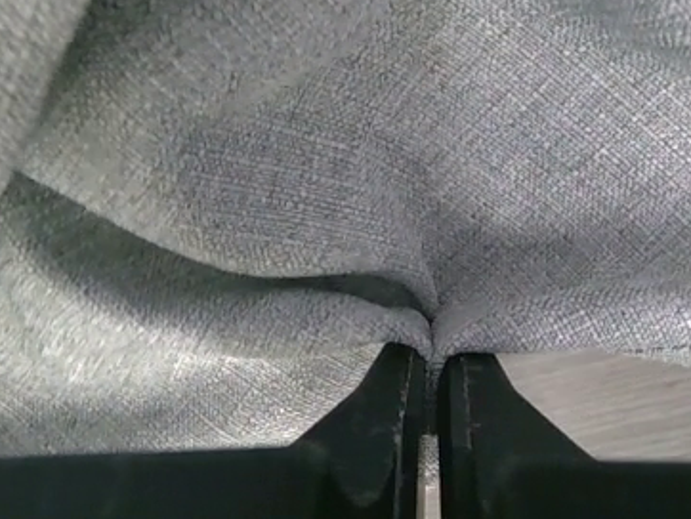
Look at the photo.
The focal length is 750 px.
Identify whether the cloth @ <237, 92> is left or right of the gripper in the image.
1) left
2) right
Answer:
1) left
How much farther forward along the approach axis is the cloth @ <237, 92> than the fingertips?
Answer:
1.5 cm
